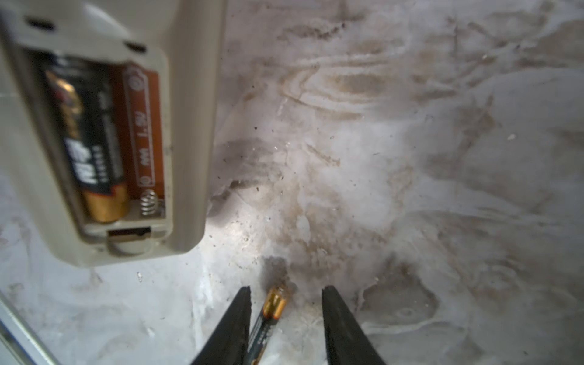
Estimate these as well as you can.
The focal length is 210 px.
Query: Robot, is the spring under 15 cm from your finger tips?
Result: yes
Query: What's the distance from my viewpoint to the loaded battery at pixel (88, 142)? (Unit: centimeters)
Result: ~5.1 cm
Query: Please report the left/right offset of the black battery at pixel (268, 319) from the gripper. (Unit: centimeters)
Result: 0.8 cm to the left
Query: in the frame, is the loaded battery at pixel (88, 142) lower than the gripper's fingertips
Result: no
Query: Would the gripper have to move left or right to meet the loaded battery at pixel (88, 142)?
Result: left
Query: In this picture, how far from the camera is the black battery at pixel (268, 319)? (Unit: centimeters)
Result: ~10.6 cm
